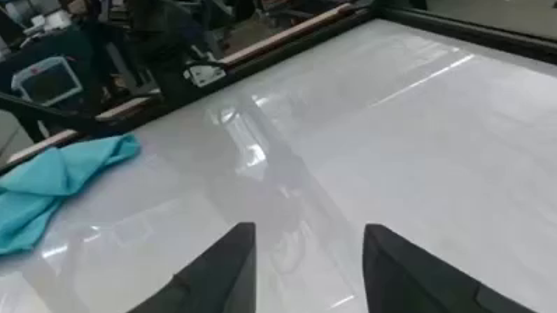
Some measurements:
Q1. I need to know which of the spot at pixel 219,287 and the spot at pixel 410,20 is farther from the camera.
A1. The spot at pixel 410,20.

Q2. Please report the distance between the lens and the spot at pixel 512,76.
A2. 469 millimetres.

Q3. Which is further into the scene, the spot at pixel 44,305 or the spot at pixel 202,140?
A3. The spot at pixel 202,140.

